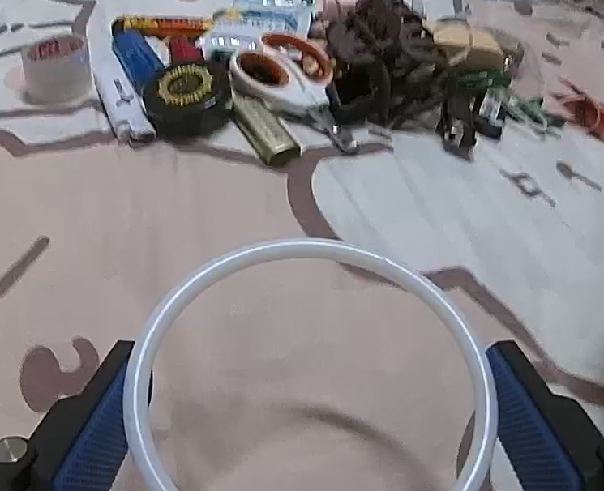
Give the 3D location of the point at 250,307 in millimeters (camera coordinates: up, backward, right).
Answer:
(-23, -185, -19)

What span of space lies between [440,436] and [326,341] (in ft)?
0.176

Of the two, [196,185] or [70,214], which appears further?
[196,185]

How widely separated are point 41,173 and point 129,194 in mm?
49

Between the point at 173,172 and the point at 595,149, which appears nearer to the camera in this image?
the point at 173,172

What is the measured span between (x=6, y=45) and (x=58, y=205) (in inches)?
7.76

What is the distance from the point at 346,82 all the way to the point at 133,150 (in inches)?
4.93

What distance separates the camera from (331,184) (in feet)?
0.784

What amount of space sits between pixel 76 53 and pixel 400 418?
25.8cm

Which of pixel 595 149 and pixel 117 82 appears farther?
pixel 595 149

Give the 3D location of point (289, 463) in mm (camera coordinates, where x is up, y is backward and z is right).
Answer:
(-68, -145, -4)

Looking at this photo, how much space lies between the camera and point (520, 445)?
8.8 centimetres

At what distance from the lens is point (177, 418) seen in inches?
5.89

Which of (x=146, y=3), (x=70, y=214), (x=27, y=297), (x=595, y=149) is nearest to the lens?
(x=27, y=297)

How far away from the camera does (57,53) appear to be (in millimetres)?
268

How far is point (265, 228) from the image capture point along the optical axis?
214 millimetres

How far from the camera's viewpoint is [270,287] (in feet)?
0.632

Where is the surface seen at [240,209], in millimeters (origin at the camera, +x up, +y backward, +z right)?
(16, -220, -27)

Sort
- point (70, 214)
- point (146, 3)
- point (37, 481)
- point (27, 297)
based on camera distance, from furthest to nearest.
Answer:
point (146, 3)
point (70, 214)
point (27, 297)
point (37, 481)

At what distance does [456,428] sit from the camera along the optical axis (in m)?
0.159

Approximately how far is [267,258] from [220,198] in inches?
4.04

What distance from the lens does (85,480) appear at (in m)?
0.076

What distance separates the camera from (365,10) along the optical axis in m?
0.275
